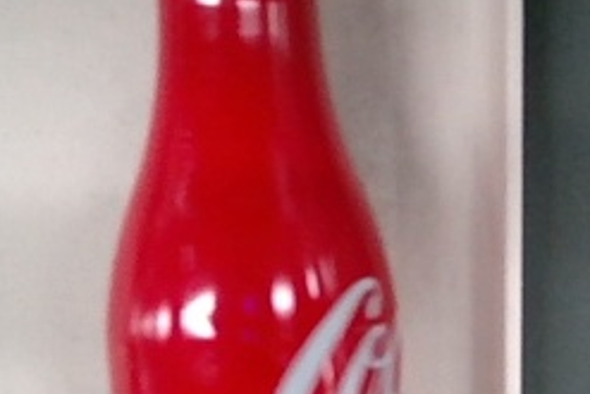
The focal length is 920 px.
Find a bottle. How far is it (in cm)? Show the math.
Pixel: (254, 349)
Edges: (107, 322), (394, 309)
Apparent span = √((394 − 107)² + (322 − 309)²) = 287 px
Actual span ≈ 4.8 cm
Depth = focal length × actual span ÷ apparent span = 920 × 4.8 ÷ 287 = 15.4 cm
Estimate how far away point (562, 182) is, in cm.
18.9
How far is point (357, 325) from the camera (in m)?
0.148
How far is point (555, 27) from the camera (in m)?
0.186
